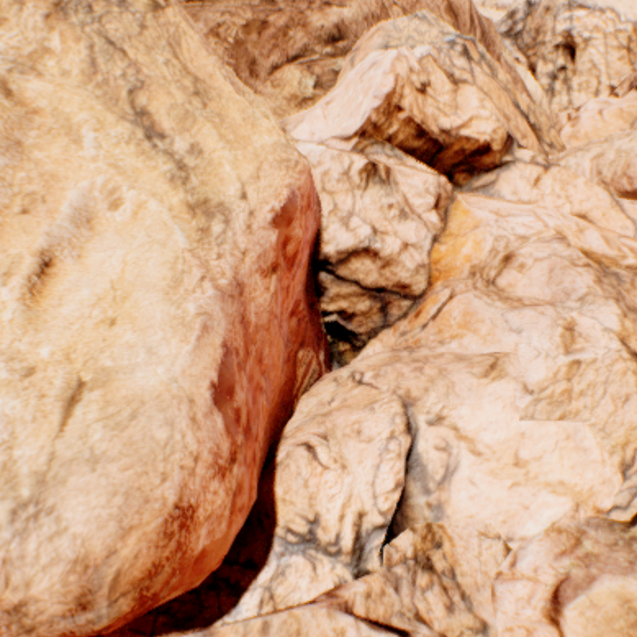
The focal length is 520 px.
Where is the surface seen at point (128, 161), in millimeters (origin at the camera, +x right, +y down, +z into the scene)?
(-2500, -2115, 7613)

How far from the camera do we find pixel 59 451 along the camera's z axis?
482 centimetres

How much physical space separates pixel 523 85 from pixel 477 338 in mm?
22633

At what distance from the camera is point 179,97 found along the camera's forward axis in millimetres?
8694

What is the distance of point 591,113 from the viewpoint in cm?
3494

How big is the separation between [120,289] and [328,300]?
27.2ft

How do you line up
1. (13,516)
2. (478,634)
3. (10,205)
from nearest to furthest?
1. (13,516)
2. (10,205)
3. (478,634)

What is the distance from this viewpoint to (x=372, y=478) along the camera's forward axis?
918 cm

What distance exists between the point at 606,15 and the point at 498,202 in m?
42.8

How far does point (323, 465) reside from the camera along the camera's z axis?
9.29 meters

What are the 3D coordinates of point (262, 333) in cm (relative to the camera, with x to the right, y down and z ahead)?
(-79, 24, 817)

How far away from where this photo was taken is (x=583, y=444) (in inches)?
354

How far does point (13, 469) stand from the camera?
4637mm

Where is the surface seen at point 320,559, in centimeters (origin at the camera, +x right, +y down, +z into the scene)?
(7, 412, 886)

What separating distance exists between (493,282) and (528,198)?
4.59 meters

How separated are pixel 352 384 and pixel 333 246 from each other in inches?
158

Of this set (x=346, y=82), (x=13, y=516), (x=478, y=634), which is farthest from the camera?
(x=346, y=82)

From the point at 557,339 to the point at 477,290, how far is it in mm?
2573

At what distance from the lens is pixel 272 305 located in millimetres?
8396

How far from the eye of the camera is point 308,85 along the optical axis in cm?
1846

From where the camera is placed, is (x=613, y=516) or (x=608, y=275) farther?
(x=608, y=275)

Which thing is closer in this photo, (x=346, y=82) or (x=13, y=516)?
(x=13, y=516)

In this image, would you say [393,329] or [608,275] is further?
[393,329]
